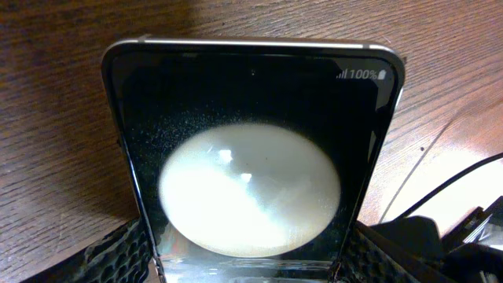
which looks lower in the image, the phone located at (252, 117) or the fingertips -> The fingertips
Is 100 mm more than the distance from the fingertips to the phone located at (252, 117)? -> Yes
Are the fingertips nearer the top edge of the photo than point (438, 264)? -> Yes
